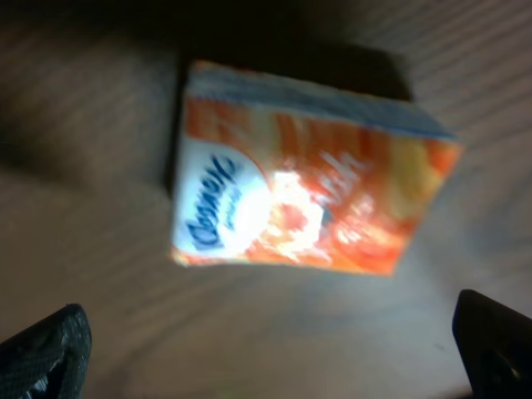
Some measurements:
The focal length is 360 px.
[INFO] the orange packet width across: 0.07 m
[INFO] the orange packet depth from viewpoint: 0.09 m
